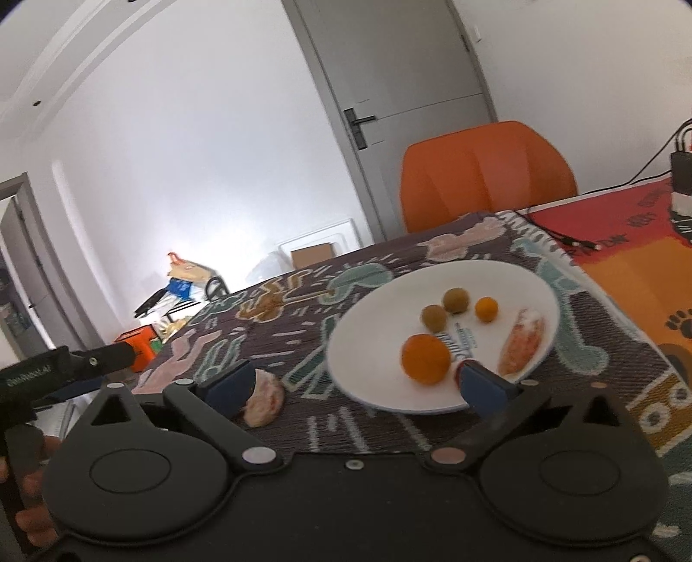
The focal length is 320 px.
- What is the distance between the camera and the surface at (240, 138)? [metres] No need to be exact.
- 1.6 metres
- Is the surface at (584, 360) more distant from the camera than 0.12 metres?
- Yes
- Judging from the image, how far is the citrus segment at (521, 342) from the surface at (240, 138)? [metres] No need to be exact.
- 1.8 metres
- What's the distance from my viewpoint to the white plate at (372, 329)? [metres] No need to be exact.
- 0.3 metres
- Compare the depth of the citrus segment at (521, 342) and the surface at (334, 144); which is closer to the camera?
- The citrus segment at (521, 342)
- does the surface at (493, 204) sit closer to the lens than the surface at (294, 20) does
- Yes
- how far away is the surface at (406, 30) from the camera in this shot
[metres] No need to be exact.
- 1.3 metres
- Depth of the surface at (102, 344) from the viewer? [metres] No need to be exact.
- 2.1 metres
